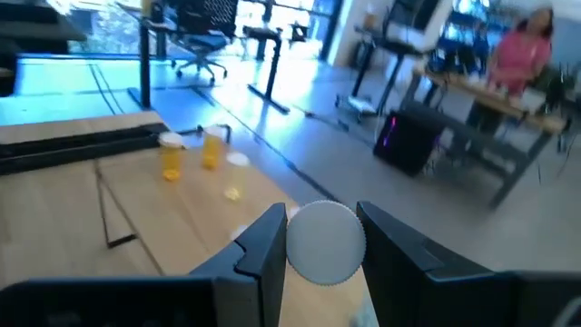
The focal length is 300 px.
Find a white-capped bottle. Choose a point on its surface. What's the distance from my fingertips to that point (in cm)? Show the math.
Where the fingertips would meet: at (325, 214), depth ≈ 10.9 cm
White-capped bottle: at (324, 241), depth ≈ 8.9 cm
Ahead = object depth - fingertip depth = 8.9 - 10.9 = -2.0 cm
Right of the fingertips ≈ -0.2 cm
Down from the fingertips ≈ 0.5 cm
Distance = √(ahead² + right² + down²) = √((-2.0)² + (-0.2)² + 0.5²) = 2.1 cm
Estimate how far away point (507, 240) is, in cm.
226.3
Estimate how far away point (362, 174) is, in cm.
255.2
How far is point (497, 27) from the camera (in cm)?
368.6
